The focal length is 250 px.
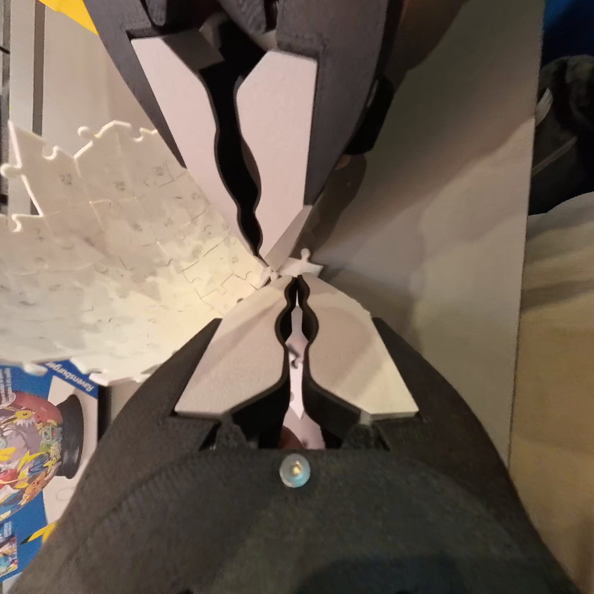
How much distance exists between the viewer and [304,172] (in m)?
0.082

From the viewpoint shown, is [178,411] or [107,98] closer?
[178,411]

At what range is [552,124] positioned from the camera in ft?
1.311

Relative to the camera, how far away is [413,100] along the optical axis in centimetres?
11.7

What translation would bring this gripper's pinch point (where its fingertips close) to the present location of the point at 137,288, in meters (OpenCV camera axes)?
(-0.093, 0.005, 0.002)

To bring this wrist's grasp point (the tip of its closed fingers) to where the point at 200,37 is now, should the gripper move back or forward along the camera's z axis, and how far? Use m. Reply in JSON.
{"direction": "back", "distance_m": 0.065}

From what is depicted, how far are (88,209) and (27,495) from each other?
0.916ft

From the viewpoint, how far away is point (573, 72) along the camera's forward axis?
0.376 m

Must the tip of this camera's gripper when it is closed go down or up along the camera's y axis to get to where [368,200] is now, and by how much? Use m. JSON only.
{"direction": "up", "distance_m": 0.039}

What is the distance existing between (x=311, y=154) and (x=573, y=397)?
6.11 inches

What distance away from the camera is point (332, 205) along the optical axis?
0.138 meters

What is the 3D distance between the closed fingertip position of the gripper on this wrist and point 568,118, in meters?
0.558

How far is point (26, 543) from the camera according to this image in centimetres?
22.5

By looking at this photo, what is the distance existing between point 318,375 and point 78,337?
0.384 ft

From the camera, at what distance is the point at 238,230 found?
120 mm

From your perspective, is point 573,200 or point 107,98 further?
point 107,98

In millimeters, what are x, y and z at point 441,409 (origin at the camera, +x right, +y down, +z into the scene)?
(37, 29, 64)

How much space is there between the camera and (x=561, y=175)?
414 millimetres

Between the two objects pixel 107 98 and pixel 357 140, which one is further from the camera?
pixel 107 98

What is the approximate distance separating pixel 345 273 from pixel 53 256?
14.5cm

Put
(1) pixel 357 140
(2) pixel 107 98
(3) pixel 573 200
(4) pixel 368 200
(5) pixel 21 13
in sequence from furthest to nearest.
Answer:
(5) pixel 21 13
(2) pixel 107 98
(3) pixel 573 200
(4) pixel 368 200
(1) pixel 357 140

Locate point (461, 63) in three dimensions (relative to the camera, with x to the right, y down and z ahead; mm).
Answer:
(71, -101, 107)

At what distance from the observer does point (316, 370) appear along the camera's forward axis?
0.074 metres

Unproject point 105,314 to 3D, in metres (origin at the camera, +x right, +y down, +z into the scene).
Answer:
(-0.099, 0.009, 0.129)

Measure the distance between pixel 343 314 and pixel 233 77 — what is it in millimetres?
90

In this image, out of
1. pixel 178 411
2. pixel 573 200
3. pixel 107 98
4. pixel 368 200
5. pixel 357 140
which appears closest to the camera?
pixel 178 411

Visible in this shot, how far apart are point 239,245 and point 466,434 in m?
0.145
